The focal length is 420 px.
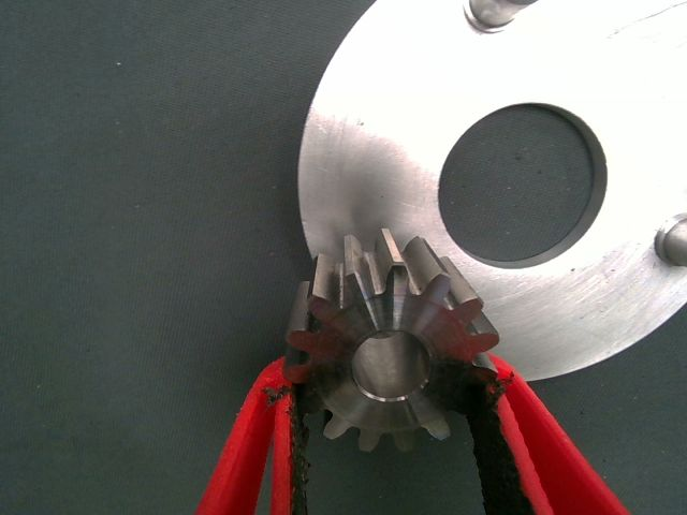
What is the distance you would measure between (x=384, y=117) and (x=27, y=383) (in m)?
0.174

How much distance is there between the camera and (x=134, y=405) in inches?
6.59

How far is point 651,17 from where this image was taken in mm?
109

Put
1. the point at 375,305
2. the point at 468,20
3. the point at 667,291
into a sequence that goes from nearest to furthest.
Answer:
the point at 375,305
the point at 468,20
the point at 667,291

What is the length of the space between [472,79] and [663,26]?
0.051 metres

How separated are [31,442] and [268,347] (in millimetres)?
117

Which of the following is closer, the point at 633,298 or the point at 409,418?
the point at 409,418

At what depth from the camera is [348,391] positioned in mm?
81

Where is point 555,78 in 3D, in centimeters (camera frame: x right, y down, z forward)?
(5.9, -5.2, 11.5)

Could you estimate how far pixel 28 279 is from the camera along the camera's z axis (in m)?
0.152

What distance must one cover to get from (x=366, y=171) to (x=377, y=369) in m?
0.065

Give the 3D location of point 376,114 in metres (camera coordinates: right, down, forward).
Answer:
(0.009, -0.044, 0.121)

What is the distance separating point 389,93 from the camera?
11.9 centimetres

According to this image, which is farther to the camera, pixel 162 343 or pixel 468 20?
pixel 162 343

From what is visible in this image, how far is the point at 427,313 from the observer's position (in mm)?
76

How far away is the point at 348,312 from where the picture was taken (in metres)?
0.076

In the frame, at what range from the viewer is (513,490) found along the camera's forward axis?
65mm

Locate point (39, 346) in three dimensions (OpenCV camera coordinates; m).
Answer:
(-0.121, 0.032, 0.161)

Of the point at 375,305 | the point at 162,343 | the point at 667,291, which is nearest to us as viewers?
the point at 375,305

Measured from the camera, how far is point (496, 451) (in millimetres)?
73

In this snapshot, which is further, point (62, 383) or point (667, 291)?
point (62, 383)

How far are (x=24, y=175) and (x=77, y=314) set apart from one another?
0.053 m

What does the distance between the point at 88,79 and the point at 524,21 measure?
13.2cm
